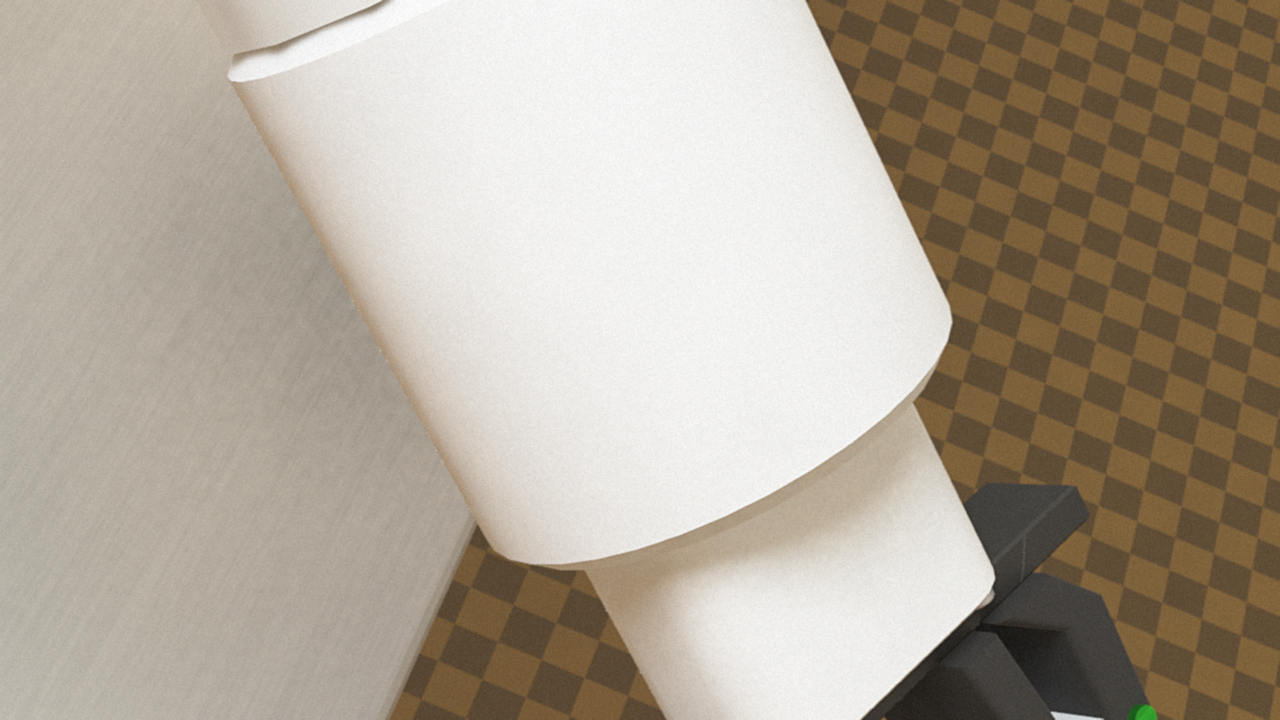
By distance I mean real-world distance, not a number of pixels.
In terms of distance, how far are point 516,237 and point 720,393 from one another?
0.099 ft

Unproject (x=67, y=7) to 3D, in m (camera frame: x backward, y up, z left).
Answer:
(-0.707, 0.106, 0.172)

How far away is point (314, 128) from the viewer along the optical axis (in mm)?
272

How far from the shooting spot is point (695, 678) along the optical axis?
303 mm

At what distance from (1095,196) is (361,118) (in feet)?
5.67

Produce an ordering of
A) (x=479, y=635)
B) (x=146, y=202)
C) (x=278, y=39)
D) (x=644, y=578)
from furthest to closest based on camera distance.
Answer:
(x=479, y=635) > (x=146, y=202) > (x=644, y=578) > (x=278, y=39)

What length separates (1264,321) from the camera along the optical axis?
190.7 centimetres

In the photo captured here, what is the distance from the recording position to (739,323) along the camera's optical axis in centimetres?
27.3

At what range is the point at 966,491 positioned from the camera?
1725mm

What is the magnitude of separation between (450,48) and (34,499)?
1.236ft

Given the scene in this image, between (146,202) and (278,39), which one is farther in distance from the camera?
(146,202)

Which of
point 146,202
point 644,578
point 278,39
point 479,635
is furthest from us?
point 479,635

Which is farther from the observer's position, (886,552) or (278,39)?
(886,552)

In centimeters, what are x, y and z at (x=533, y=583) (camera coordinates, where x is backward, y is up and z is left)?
(-158.5, -15.0, 7.2)

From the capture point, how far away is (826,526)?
0.991 feet

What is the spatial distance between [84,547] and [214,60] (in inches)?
6.93

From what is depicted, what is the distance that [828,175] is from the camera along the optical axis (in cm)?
28.1

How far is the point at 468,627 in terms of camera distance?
5.092 ft

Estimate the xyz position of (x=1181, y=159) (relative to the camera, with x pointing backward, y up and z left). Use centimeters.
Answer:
(-199.7, 17.0, -45.8)

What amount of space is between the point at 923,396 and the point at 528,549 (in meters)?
1.49

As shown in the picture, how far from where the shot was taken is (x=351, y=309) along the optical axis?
0.67 meters

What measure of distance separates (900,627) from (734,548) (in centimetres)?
3.0

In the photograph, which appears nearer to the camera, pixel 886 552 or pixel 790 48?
pixel 790 48
